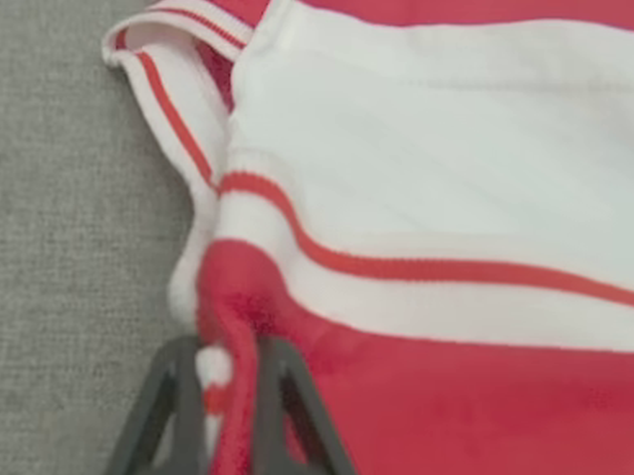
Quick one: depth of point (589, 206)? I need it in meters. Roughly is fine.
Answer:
0.18 m.
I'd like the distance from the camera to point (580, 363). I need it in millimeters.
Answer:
150 mm.
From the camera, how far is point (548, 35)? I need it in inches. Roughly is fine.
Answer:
8 in.
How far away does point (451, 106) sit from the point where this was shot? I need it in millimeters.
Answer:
197 mm.
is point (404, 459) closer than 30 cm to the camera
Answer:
Yes.
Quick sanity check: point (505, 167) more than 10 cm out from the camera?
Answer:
Yes.
